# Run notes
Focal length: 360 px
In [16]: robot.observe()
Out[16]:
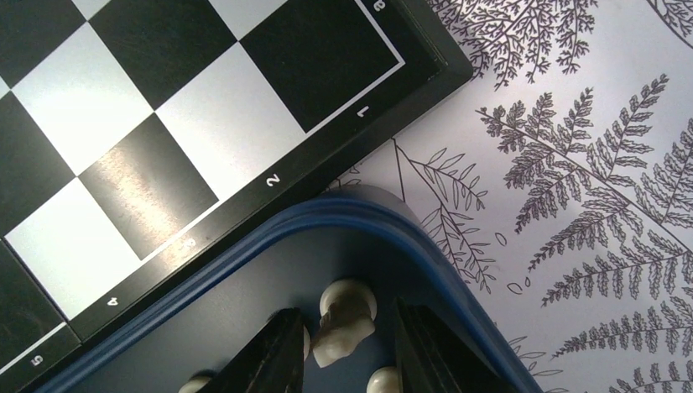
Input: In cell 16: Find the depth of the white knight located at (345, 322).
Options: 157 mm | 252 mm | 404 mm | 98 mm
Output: 98 mm
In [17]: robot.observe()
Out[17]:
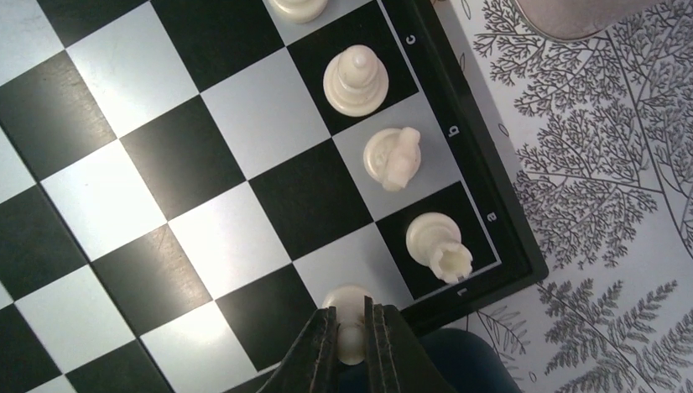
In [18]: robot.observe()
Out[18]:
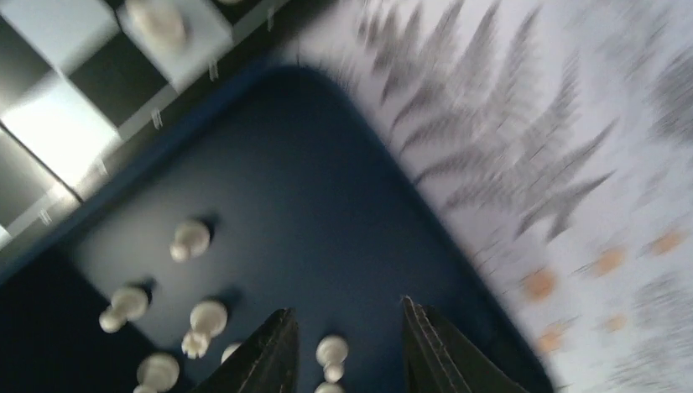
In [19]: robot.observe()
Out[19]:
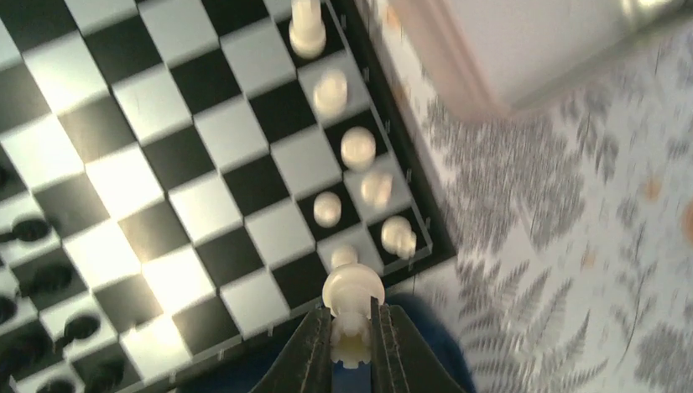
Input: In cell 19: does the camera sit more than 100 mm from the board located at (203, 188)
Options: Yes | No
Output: Yes
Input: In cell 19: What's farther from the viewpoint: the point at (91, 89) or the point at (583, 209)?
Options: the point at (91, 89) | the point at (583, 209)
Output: the point at (583, 209)
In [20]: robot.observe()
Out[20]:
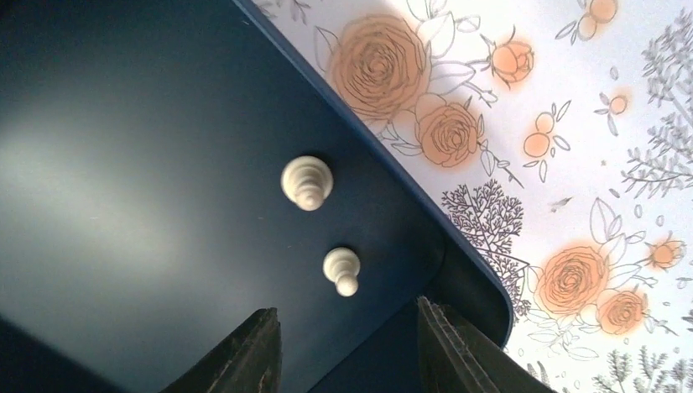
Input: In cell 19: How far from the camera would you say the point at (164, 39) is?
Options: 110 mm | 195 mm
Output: 195 mm
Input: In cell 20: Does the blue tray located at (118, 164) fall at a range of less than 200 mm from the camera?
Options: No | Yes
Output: Yes
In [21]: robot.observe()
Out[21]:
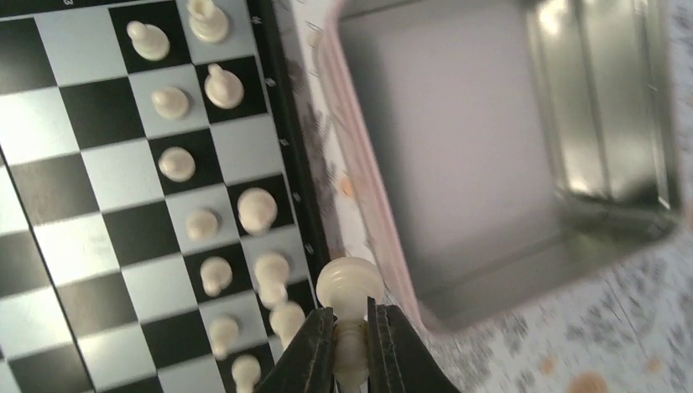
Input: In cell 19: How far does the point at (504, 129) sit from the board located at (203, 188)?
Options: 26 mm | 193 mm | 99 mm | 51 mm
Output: 193 mm
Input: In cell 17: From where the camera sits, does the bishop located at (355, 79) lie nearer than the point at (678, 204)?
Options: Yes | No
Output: Yes
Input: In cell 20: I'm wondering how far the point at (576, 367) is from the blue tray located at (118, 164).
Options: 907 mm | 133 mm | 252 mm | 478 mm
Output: 252 mm
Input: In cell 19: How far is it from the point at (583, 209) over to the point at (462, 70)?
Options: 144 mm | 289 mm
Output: 144 mm
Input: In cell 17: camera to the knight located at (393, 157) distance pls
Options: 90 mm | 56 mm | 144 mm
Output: 90 mm
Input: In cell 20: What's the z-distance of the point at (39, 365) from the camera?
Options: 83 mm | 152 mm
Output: 152 mm
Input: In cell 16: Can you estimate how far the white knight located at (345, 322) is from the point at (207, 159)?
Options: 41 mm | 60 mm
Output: 60 mm
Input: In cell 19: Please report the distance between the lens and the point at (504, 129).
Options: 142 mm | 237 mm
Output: 237 mm
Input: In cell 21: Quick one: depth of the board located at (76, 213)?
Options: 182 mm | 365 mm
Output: 182 mm
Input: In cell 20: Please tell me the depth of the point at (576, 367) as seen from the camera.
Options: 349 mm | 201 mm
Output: 201 mm
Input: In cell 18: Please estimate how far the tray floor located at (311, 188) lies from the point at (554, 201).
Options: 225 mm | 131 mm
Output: 131 mm
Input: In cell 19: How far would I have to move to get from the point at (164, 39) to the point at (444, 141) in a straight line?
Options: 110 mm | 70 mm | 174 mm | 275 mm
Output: 174 mm
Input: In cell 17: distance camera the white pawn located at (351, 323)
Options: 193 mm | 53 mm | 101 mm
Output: 101 mm
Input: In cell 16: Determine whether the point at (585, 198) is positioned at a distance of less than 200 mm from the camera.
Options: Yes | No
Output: Yes
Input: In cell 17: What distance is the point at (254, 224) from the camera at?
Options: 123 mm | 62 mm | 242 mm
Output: 123 mm
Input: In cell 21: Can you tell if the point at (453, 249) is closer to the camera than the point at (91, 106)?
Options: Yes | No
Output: No
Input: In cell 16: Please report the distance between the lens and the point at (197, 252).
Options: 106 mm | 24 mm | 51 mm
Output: 106 mm
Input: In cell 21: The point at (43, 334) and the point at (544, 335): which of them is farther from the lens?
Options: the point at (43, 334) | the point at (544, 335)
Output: the point at (544, 335)
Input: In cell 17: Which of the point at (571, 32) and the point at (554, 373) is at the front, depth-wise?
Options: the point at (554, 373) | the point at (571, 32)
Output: the point at (571, 32)
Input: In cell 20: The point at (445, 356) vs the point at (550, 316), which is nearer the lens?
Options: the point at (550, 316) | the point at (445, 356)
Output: the point at (445, 356)
